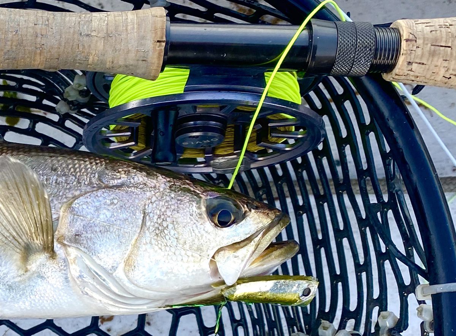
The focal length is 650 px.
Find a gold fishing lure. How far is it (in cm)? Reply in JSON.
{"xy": [264, 292], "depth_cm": 27.6}
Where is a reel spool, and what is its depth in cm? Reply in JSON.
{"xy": [203, 123], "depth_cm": 29.1}
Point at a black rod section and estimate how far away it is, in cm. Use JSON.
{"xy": [274, 39], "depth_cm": 26.3}
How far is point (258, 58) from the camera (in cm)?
26.3
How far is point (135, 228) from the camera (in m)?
0.281
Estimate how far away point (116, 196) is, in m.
0.284
